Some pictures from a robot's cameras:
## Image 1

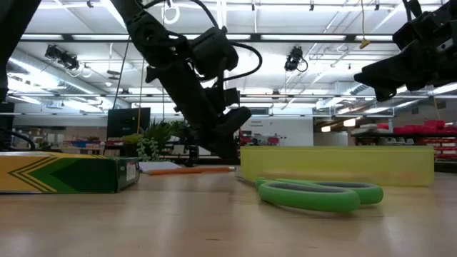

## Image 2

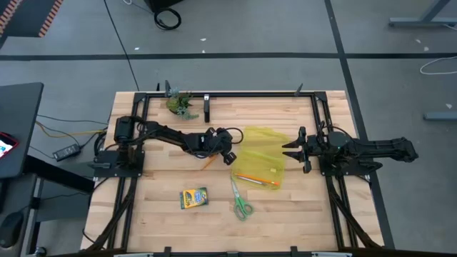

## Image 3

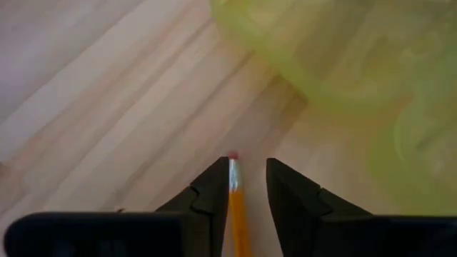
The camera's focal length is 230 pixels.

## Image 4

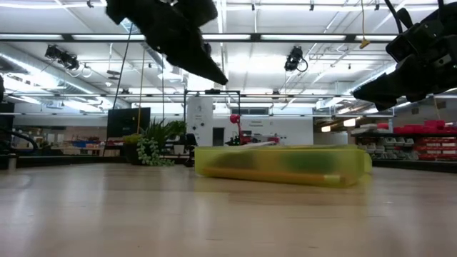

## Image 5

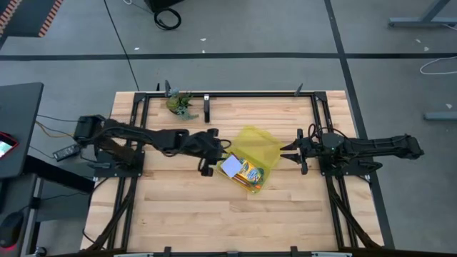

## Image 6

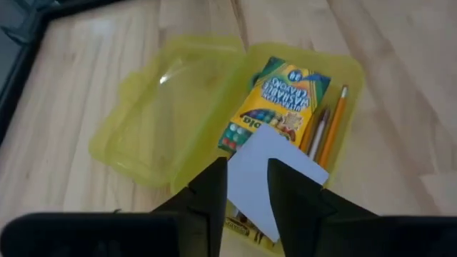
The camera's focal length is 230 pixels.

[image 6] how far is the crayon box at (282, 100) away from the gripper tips 15.5 cm
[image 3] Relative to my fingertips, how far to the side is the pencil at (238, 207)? 0.6 cm to the left
